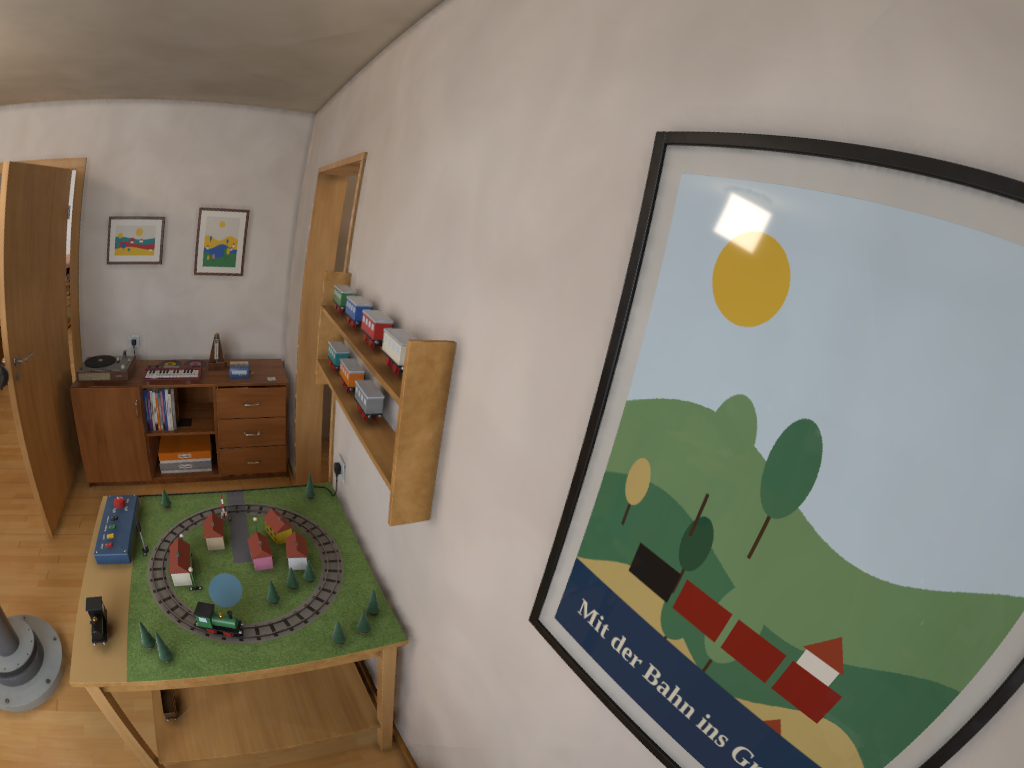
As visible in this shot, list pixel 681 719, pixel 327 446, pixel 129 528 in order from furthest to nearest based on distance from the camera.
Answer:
pixel 327 446, pixel 129 528, pixel 681 719

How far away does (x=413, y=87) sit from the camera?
3.673 ft

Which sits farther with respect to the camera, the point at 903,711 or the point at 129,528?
the point at 129,528

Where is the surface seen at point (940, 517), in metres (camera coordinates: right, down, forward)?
(0.333, 0.104, 0.240)

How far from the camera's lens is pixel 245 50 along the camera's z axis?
135.1 centimetres

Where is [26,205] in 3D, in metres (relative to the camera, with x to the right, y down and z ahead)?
(-2.432, -0.894, 1.273)

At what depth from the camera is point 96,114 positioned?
5.739ft

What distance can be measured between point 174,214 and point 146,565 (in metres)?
2.378

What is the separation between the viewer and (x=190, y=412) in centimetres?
270.3

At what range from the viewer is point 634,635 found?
1.662 ft

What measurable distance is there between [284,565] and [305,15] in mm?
1799

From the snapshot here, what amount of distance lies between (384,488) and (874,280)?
4.102ft

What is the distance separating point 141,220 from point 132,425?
132.4 cm

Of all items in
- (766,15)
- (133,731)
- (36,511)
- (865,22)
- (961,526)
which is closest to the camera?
(961,526)

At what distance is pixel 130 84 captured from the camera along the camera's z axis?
1.568 meters

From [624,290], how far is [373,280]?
1002 millimetres

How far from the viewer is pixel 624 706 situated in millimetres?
511

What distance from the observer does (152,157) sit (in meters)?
2.112

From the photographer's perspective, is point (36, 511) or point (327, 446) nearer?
point (36, 511)

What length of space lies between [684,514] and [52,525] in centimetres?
315.0

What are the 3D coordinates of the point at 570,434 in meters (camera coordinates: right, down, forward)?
(0.080, 0.069, 0.629)

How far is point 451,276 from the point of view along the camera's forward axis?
0.909 metres
